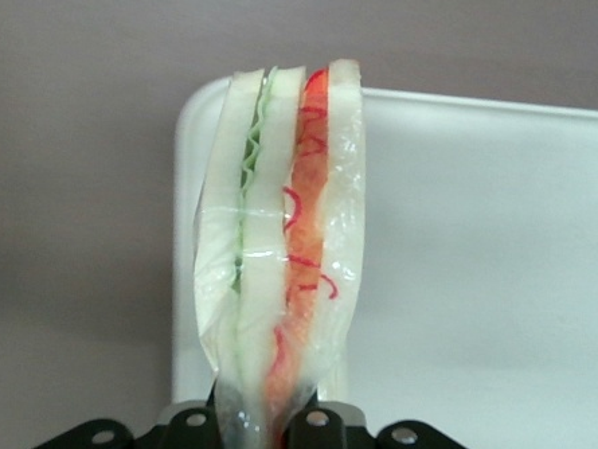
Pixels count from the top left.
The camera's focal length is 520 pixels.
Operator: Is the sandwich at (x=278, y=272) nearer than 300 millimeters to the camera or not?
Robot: yes
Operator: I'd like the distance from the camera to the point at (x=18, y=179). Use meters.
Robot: 0.284 meters
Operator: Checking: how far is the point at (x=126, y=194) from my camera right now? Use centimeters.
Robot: 28.8 centimeters
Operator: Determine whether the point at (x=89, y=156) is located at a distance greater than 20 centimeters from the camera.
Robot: yes
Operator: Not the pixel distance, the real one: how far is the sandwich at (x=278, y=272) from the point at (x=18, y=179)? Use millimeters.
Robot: 214 millimeters
